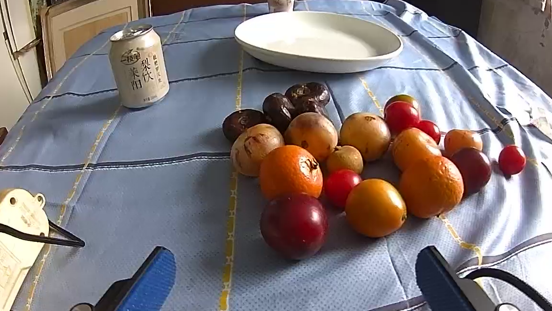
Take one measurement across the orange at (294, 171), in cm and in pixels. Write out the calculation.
True size: about 4.1 cm
Opposite edges: (259, 173), (321, 170)
Size in pixels = sqrt((321 - 259)^2 + (173 - 170)^2) = 62 px
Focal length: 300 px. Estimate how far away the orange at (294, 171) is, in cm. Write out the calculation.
Distance from the camera = focal length * true size / size in pixels = 300 * 4.1 / 62 = 19.8 cm
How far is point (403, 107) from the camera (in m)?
0.248
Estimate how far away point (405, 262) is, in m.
0.170
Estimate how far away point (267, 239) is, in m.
0.165
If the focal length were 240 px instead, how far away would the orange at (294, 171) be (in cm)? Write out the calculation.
Distance from the camera = focal length * true size / size in pixels = 240 * 4.1 / 62 = 15.9 cm
